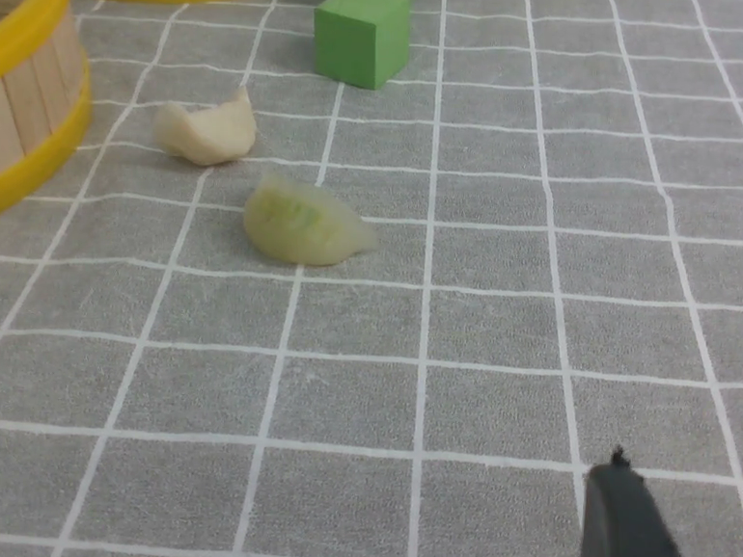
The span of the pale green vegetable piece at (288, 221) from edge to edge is three centimetres.
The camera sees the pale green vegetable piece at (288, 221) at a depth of thirty-three centimetres.
